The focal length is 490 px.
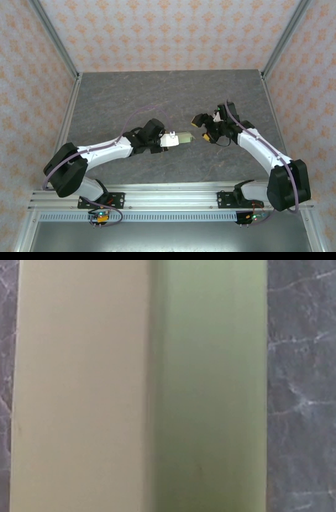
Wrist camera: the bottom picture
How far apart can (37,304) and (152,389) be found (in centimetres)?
2.3

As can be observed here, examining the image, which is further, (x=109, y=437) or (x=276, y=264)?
(x=276, y=264)

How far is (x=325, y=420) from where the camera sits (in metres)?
0.156

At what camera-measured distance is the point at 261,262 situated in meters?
0.077

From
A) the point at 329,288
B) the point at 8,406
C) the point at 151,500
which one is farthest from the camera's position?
the point at 8,406

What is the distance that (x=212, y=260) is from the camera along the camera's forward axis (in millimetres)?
73

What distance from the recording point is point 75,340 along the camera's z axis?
72 millimetres

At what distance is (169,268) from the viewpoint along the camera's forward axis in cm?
7.0

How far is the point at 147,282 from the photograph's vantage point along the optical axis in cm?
6.9

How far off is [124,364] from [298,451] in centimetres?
10.3

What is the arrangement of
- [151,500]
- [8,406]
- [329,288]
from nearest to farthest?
[151,500]
[329,288]
[8,406]

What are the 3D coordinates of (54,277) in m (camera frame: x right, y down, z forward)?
(-0.018, -0.017, 0.073)

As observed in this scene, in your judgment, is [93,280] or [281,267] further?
[281,267]

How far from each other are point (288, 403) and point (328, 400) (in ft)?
0.039

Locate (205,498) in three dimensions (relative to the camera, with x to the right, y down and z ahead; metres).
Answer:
(0.005, 0.016, 0.072)

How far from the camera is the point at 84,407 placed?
71 mm

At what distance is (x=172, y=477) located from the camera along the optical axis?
0.069m

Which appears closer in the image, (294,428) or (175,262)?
(175,262)

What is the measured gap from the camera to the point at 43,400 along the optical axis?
0.241 feet

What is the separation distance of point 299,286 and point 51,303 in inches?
4.25

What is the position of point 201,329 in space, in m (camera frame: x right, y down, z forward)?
(0.005, -0.008, 0.072)
